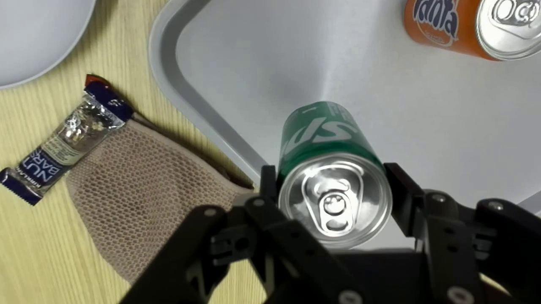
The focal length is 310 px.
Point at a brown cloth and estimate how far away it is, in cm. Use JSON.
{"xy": [140, 182], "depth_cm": 31.1}
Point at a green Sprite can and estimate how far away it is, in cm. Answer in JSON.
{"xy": [333, 184], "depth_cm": 14.6}
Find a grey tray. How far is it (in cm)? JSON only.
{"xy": [254, 57], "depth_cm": 28.1}
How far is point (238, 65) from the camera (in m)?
0.284
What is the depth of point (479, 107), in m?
0.303
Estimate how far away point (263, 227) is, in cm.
10.2
